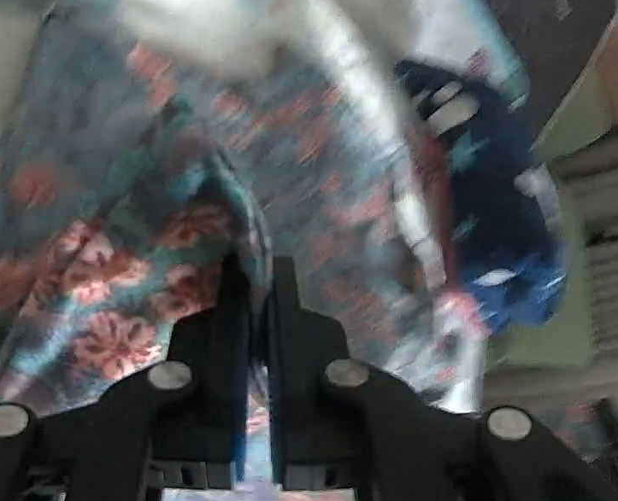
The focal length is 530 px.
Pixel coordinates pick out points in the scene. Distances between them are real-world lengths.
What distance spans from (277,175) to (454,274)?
266mm

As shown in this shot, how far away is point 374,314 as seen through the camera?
0.387 m

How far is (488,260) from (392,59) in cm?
34.6

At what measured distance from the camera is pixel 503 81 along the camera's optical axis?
3.226ft

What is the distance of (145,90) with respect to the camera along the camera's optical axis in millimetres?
214

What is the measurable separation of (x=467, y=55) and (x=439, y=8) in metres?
0.142

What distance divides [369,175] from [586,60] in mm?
1088

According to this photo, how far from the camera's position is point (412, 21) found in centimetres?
72.1

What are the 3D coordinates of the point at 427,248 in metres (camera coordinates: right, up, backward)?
(0.115, -0.001, -0.503)

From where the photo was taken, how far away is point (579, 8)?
1.065 m

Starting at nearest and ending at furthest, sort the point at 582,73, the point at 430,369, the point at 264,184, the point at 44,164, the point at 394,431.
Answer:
1. the point at 394,431
2. the point at 44,164
3. the point at 264,184
4. the point at 430,369
5. the point at 582,73

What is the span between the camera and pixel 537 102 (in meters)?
1.118

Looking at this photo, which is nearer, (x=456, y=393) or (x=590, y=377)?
(x=456, y=393)

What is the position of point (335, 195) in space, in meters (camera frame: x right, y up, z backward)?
(0.019, 0.038, -0.370)

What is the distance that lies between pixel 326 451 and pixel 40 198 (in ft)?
0.470

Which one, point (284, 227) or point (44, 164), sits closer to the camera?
point (44, 164)

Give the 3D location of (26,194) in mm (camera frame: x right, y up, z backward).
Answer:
(-100, 17, -167)

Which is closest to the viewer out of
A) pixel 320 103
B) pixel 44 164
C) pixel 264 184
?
pixel 44 164

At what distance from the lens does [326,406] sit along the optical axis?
8.5 centimetres

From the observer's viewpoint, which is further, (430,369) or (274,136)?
(430,369)

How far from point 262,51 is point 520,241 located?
30.9cm

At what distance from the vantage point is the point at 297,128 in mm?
333

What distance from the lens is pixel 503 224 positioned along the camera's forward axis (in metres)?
0.494
